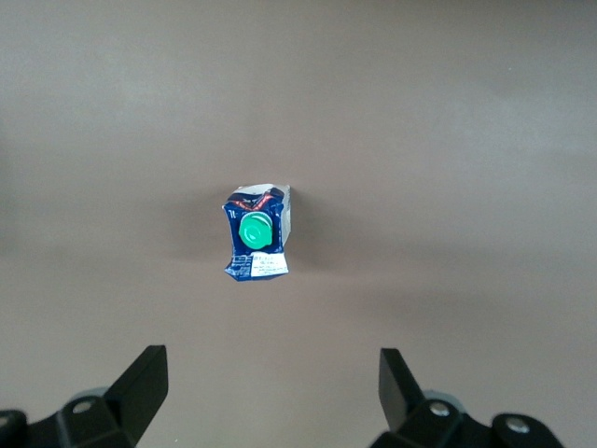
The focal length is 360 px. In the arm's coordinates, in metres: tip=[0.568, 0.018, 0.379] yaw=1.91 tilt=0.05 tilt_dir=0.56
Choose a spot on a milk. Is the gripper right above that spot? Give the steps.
Milk: at (257, 233)
Where the gripper would land: (285, 255)
Gap right in the image ≈ -0.026 m
Gap up in the image ≈ 0.023 m
Image right, in the arm's axes = (cos(yaw), sin(yaw)) = (cos(1.91), sin(1.91)) = (-0.333, 0.943)
Image up, in the arm's axes = (-sin(yaw), cos(yaw)) = (-0.943, -0.333)
Move = gap right · image right + gap up · image up = -0.026 · (-0.333, 0.943) + 0.023 · (-0.943, -0.333) = (-0.013, -0.032) m
Goal = tip + move = (0.568, 0.018) + (-0.013, -0.032) = (0.555, -0.014) m
Distance to move = √((-0.013)² + (-0.032)²) = 0.035 m
Lined up (within 0.02 m)? 0.035 ≥ 0.02, so no
